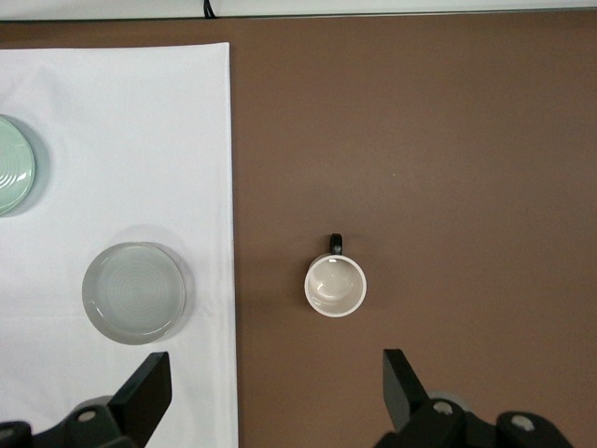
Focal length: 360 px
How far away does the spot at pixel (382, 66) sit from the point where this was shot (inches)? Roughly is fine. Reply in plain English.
That's 25 in.

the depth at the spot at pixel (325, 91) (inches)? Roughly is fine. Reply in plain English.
The spot at pixel (325, 91) sits about 25 in away.

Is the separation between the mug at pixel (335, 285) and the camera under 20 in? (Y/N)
N

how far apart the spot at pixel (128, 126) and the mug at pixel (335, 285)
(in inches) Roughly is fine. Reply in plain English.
18 in or so.

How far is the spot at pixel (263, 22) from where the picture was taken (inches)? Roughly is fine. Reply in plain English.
About 25 in from the camera.

